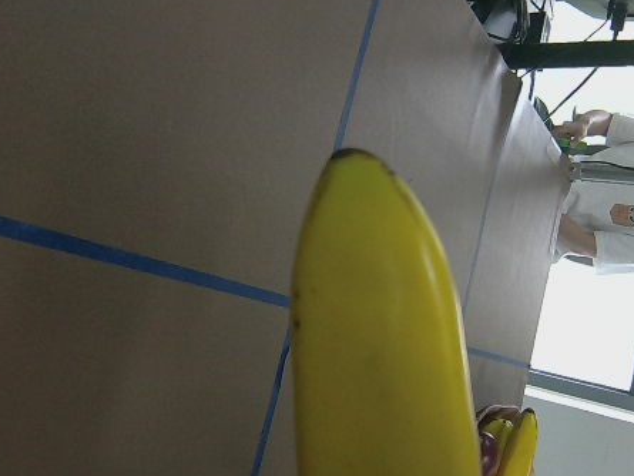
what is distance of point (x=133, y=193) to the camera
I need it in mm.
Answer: 423 mm
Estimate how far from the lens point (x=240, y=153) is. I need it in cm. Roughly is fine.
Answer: 50 cm
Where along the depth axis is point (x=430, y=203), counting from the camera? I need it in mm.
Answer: 781 mm
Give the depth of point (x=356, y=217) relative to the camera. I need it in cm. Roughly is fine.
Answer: 13 cm
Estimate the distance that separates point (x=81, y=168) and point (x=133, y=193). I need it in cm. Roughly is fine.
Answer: 4 cm
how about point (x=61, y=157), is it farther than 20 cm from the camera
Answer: Yes
